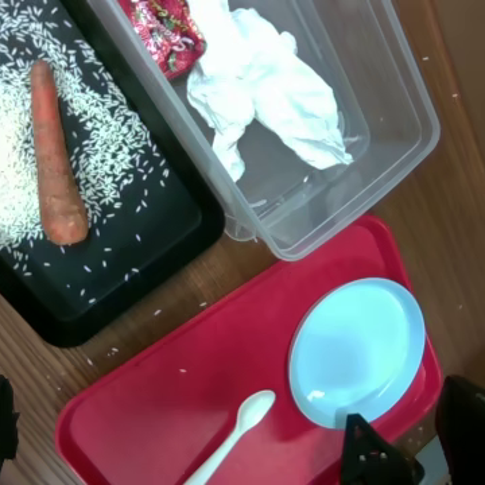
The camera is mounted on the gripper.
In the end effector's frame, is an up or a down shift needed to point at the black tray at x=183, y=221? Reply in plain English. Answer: Move down.
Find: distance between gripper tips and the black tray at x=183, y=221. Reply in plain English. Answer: It's 32.7 centimetres.
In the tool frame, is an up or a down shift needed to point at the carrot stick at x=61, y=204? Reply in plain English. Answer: It's down in the gripper's frame.
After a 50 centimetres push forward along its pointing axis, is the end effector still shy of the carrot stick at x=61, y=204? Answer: No.
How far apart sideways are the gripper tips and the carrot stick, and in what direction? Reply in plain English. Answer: Probably 13.2 centimetres to the left.
